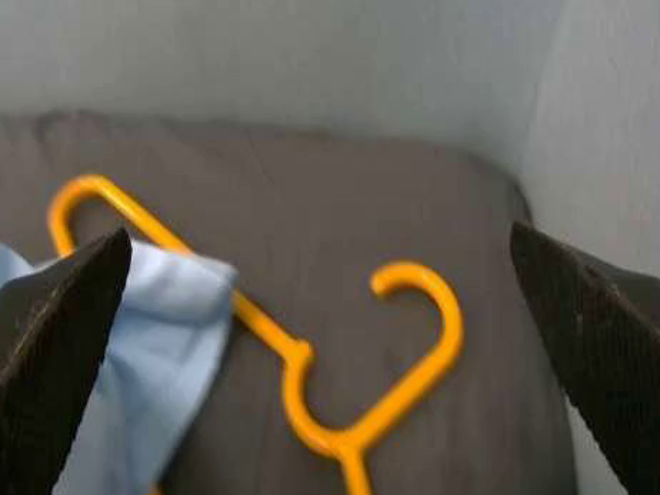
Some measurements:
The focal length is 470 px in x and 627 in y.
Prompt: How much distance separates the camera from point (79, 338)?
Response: approx. 3.6 inches

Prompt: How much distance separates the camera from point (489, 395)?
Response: approx. 12.1 inches

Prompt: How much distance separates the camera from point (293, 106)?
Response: approx. 16.4 inches

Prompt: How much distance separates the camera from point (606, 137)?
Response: approx. 10.6 inches

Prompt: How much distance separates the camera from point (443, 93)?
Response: approx. 15.2 inches

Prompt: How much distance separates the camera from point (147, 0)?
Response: approx. 14.9 inches

